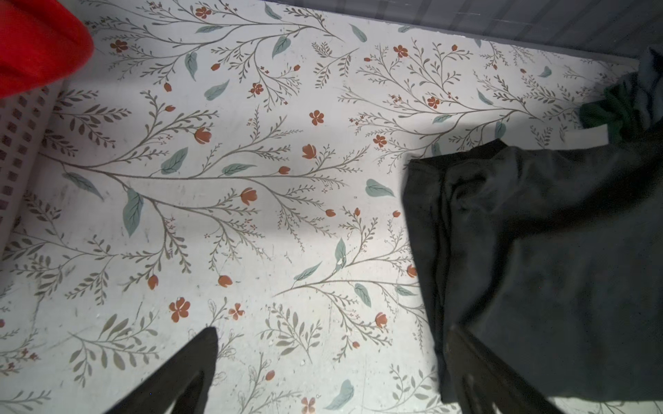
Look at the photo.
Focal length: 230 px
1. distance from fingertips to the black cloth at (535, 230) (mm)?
264 mm
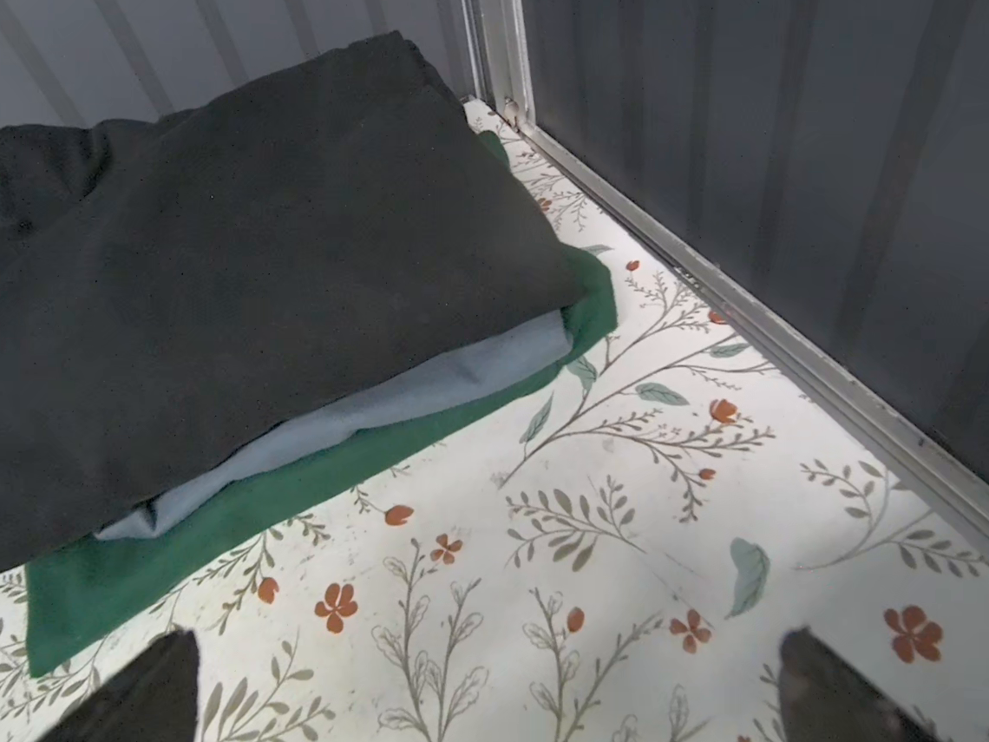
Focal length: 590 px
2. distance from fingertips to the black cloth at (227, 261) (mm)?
187 mm
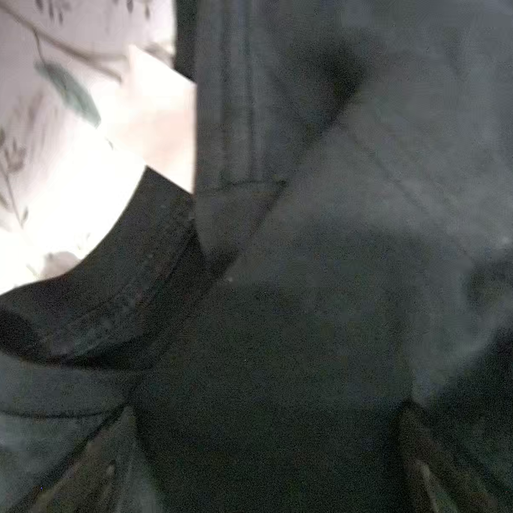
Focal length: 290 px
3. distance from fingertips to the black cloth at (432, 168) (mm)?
90 mm
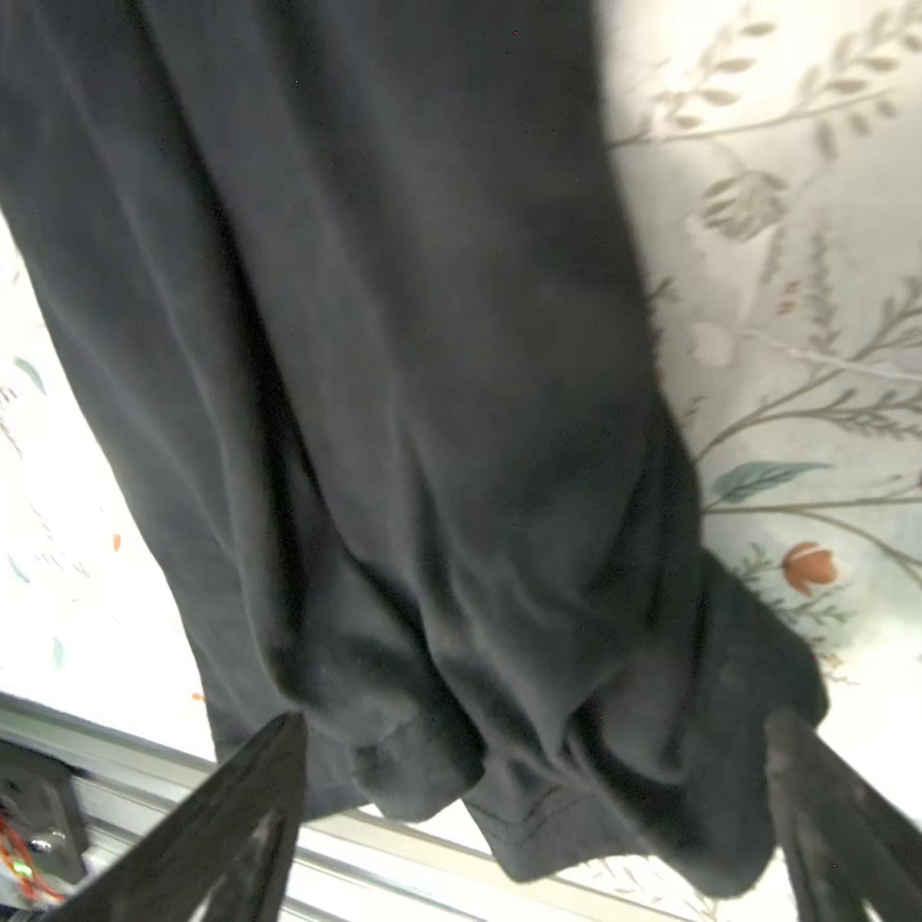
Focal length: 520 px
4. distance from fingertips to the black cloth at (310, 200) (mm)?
119 mm
